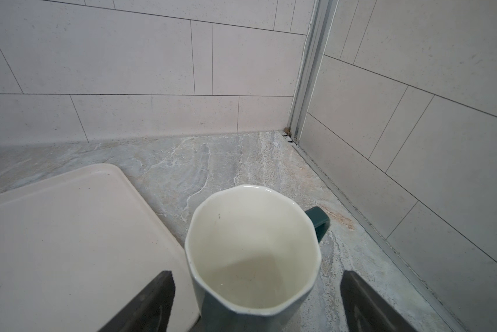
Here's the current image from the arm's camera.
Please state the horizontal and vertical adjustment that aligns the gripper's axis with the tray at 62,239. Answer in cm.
22.8 centimeters left and 8.3 centimeters down
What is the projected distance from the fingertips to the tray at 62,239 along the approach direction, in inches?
4.1 inches
